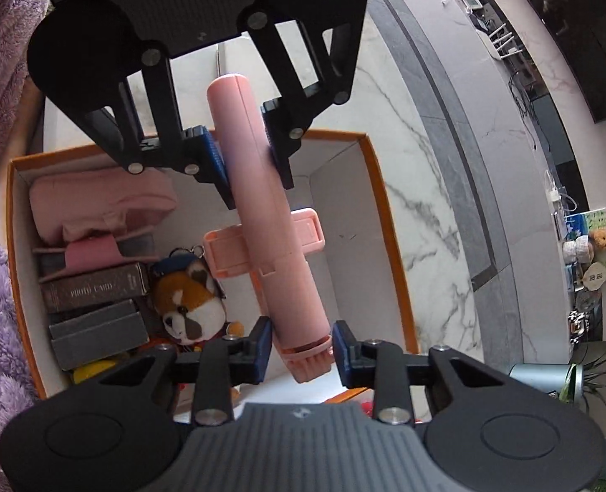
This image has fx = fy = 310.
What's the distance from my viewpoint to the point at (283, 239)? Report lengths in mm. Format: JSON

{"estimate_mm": 133}

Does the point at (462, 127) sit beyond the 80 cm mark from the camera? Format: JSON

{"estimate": true}

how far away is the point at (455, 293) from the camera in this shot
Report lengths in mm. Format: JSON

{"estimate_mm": 447}

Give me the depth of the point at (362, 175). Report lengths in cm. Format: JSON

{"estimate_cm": 25.6}

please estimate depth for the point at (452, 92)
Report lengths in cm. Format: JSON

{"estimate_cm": 138.0}

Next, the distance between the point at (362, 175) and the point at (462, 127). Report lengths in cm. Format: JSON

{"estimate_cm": 141.5}

